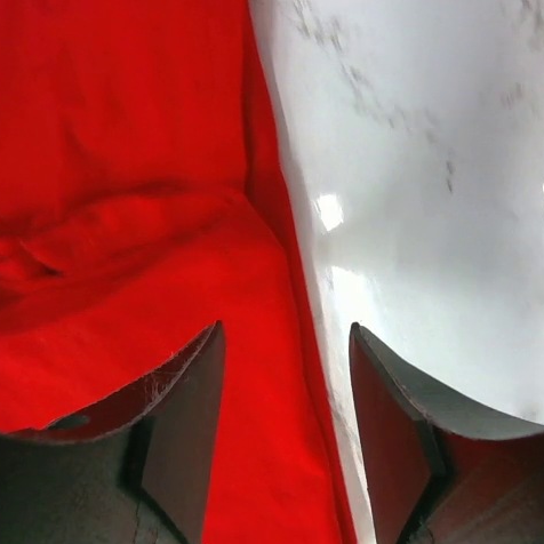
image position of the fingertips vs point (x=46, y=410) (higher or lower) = higher
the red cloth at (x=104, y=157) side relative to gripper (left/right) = left
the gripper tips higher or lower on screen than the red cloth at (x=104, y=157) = lower
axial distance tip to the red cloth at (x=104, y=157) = 9.0 centimeters
